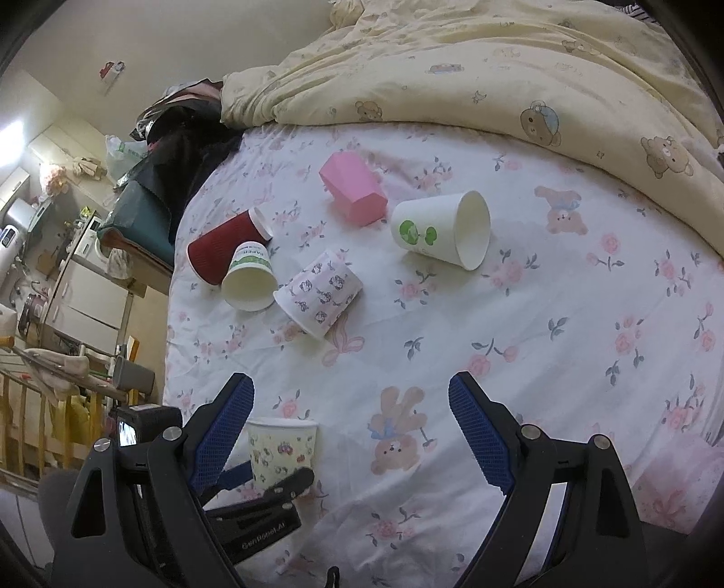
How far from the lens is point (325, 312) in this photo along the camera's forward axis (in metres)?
0.260

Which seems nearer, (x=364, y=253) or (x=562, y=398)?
(x=562, y=398)

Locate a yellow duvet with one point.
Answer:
(498, 68)

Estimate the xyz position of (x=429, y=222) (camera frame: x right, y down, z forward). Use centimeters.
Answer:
(6.7, -6.7, 22.4)

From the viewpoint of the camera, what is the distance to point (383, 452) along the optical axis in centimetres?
21.0

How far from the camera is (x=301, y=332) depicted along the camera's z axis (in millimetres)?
312

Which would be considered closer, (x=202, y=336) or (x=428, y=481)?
(x=428, y=481)

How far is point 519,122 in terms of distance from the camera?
0.731ft

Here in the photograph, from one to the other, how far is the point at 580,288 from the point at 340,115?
47.3 centimetres

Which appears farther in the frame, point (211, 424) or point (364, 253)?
point (364, 253)

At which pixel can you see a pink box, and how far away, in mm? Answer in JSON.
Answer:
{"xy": [353, 188], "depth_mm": 310}

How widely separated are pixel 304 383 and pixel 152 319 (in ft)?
6.392

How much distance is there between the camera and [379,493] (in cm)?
18.6

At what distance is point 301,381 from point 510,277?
0.231 metres

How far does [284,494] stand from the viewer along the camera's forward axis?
163 mm

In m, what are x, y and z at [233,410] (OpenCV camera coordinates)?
(-0.044, 0.041, 0.091)

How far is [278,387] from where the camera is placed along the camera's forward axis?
0.293 m

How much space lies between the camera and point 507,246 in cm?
22.9

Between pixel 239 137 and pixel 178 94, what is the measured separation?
1.725 ft
